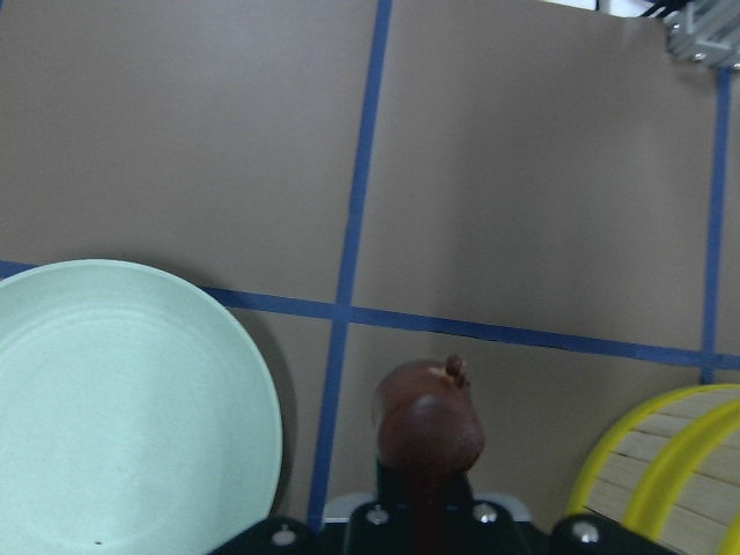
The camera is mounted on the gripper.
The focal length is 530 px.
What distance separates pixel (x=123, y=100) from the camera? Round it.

13 in.

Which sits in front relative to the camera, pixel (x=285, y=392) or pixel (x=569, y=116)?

Pixel (x=285, y=392).

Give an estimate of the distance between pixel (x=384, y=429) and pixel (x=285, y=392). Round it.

7 in.

